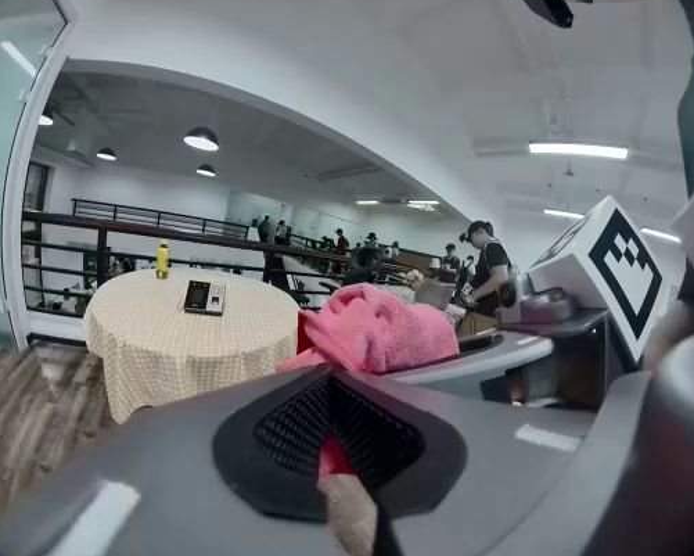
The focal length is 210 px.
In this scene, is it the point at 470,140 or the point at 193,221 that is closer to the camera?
the point at 470,140

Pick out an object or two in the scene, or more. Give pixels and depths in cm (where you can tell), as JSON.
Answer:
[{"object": "cloth", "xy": [371, 329]}, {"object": "yellow bottle", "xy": [162, 258], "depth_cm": 96.9}, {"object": "distant round table", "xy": [162, 350], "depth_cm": 49.3}]

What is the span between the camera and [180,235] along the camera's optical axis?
1377 mm

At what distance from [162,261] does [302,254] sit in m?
1.281

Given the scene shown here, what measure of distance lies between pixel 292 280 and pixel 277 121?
5.169m

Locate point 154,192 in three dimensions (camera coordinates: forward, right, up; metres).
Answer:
(4.900, -6.268, 2.763)

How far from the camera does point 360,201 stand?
7.901 m

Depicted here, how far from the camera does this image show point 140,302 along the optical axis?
683 millimetres

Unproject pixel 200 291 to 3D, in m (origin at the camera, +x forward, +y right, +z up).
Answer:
(0.810, -0.655, -0.069)

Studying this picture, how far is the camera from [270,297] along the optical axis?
1.234 m

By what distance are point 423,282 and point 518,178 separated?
4939 millimetres

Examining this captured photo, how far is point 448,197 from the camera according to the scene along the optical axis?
3453 mm

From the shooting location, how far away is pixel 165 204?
17.249 ft

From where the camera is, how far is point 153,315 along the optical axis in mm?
639

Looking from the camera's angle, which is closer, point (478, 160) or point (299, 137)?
point (478, 160)

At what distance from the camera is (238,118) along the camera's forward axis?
3969mm

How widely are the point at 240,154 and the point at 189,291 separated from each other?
276.22 inches

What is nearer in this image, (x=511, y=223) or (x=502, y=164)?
(x=502, y=164)
